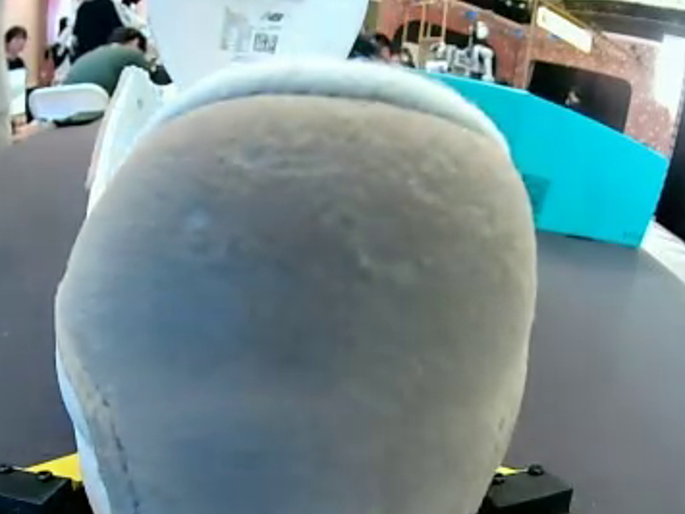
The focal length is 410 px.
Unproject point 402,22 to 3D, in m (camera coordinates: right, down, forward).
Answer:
(1.126, -3.854, 5.877)

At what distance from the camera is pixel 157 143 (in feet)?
0.15

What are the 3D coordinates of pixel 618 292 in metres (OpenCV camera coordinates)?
(0.268, 0.025, 0.325)

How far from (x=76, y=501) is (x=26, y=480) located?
0.01 metres

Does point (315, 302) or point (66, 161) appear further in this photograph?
point (66, 161)

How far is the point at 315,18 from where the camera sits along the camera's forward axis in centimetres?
13.3

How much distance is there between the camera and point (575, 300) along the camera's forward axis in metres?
0.29

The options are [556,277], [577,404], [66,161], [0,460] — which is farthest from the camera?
[66,161]

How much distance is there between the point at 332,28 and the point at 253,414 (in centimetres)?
14.0

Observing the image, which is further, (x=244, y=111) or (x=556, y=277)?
(x=556, y=277)

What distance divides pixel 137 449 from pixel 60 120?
33.28 inches

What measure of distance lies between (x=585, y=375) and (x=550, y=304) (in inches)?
3.10

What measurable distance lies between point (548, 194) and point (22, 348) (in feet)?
1.54

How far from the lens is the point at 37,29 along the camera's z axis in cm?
283.9

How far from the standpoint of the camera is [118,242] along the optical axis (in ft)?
0.15

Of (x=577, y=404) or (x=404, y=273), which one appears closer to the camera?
(x=404, y=273)

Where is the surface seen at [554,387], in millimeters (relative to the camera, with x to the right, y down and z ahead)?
(118, 65, 191)

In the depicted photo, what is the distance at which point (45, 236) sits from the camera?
24.0cm

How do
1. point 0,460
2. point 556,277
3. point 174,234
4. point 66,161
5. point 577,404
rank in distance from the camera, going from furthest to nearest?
point 66,161
point 556,277
point 577,404
point 0,460
point 174,234

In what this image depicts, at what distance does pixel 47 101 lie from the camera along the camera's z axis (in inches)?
51.30

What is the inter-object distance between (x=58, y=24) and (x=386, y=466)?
4.83m

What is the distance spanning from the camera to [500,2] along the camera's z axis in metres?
5.33

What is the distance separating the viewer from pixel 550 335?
237 mm
